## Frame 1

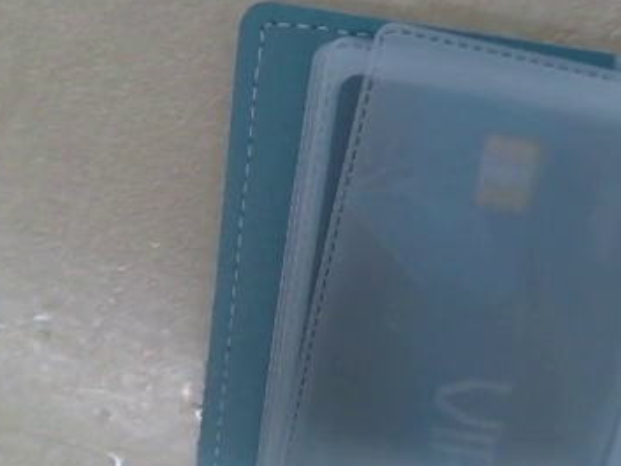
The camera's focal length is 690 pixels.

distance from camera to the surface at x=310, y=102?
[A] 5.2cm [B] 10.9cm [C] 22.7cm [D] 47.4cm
[B]
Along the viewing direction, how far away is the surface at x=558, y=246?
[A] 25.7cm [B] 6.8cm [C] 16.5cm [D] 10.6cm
[D]
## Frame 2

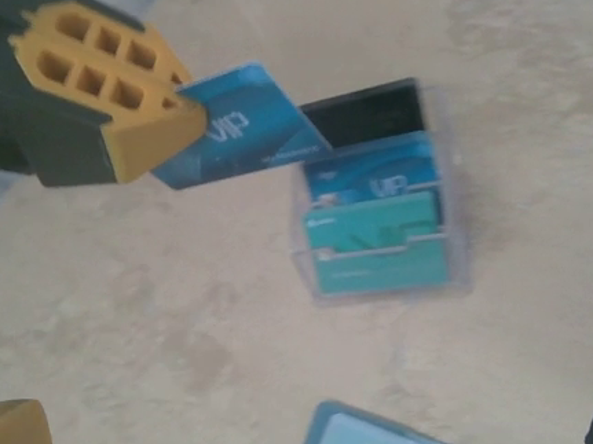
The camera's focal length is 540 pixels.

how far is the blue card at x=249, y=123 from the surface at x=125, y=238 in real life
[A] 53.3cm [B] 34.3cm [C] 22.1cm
[B]
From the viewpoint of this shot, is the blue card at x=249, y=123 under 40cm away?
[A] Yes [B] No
[A]
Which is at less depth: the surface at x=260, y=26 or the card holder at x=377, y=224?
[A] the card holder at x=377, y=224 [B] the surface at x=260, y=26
[A]
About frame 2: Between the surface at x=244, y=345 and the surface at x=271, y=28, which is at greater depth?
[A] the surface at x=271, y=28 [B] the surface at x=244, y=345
[A]
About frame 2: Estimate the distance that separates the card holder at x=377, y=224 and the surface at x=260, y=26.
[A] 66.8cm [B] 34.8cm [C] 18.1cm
[B]
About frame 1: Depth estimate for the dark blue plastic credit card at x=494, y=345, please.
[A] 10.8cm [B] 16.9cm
[A]
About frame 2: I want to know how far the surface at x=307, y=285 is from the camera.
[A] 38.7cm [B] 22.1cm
[A]
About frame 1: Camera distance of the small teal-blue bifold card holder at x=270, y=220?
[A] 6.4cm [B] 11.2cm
[B]
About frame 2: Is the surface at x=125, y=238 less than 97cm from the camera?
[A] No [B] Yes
[B]
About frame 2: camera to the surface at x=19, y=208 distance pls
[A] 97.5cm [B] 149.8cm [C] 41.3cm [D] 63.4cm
[D]
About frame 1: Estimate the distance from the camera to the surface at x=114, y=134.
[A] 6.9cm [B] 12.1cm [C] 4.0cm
[B]
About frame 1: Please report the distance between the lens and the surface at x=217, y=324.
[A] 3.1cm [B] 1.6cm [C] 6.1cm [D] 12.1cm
[D]
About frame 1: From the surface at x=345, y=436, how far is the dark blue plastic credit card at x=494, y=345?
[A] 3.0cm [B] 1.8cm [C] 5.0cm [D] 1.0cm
[A]
